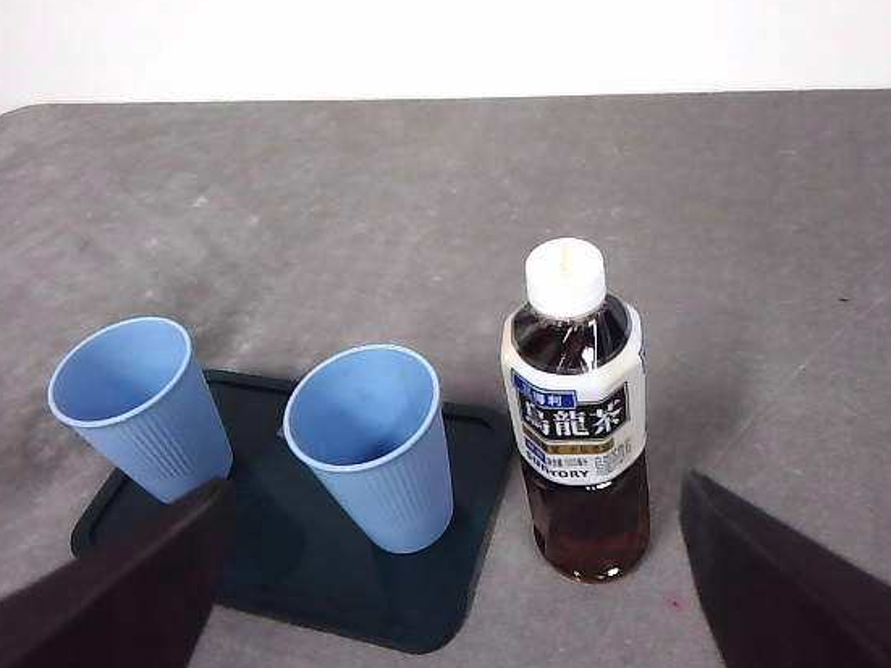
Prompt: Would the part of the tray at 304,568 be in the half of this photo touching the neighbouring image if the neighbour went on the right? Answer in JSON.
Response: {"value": "no"}

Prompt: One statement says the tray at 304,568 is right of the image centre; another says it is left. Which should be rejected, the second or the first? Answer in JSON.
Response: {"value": "the first"}

